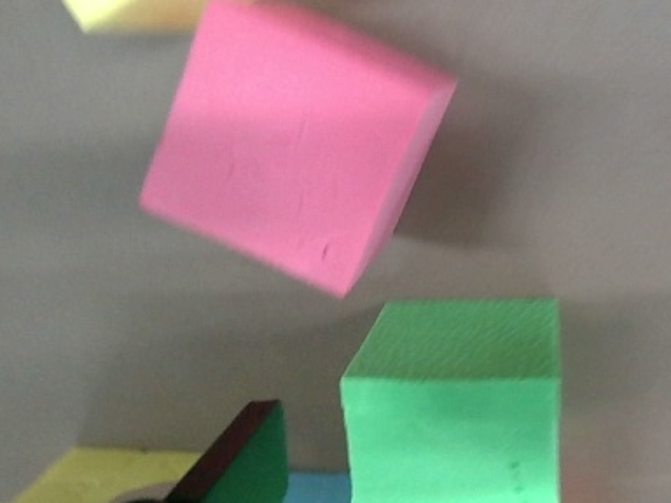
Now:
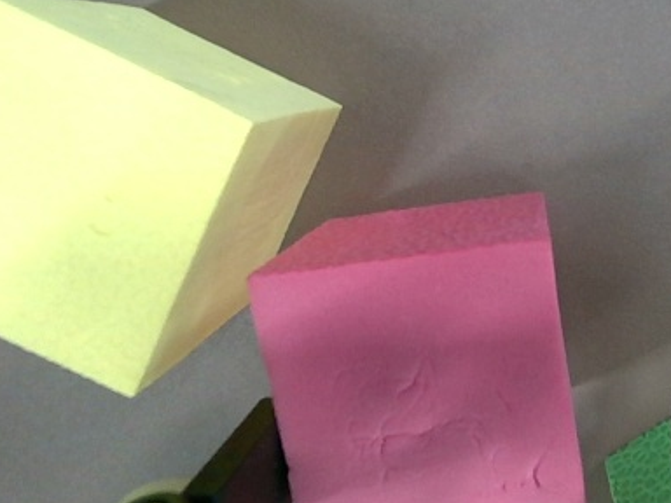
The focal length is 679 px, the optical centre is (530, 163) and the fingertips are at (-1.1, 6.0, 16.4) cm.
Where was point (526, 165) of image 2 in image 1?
[460, 56]
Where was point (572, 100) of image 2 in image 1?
[519, 32]
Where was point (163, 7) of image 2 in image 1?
out of view
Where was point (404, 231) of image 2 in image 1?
[341, 37]
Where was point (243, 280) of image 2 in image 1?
out of view
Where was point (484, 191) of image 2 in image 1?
[417, 52]
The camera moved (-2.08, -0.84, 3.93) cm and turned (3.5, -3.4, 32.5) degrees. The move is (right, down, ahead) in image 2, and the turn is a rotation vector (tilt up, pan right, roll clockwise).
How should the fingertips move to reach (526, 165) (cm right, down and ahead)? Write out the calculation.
Match in image 1: (460, 56)
Lens distortion: small
With the camera's turn undone = (460, 56) rotated by (-3.5, 3.4, -32.5) degrees = (464, 139)
Shift in x = 464 − 526 = -62 px
Pixels from centre = 464 − 530 = -66 px
Depth = (focal length × move right − pixels from centre × move ahead) / shift = (679 × (-2.08) − (-66) × 3.93) / (-62) = (-1412.32 − (-259.38)) / (-62) = -1152.94 / (-62) = 18.6 cm
Right of the camera = (x − centre x) × depth / focal length = (526 − 530) × 18.6 / 679 = -0.1 cm
Down from the camera = (y − centre y) × depth / focal length = (165 − 163) × 18.6 / 679 = 0.1 cm
Offset = (right, down, depth) − fingertips = (-0.1, 0.1, 18.6) − (-1.1, 6.0, 16.4) = (1.0, -5.9, 2.2) cm
Is that point where the fingertips would close? no
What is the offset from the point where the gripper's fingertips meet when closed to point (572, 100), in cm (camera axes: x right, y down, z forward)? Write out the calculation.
Match in image 1: (519, 32)
Lens distortion: small
With the camera's turn undone = (519, 32) rotated by (-3.5, 3.4, -32.5) degrees = (501, 88)
Shift in x = 501 − 572 = -71 px
Pixels from centre = 501 − 530 = -29 px
Depth = (focal length × move right − pixels from centre × move ahead) / shift = (679 × (-2.08) − (-29) × 3.93) / (-71) = (-1412.32 − (-113.97)) / (-71) = -1298.35 / (-71) = 18.3 cm
Right of the camera = (x − centre x) × depth / focal length = (572 − 530) × 18.3 / 679 = 1.1 cm
Down from the camera = (y − centre y) × depth / focal length = (100 − 163) × 18.3 / 679 = -1.7 cm
Offset = (right, down, depth) − fingertips = (1.1, -1.7, 18.3) − (-1.1, 6.0, 16.4) = (2.2, -7.7, 1.9) cm
Is that point where the fingertips would close? no
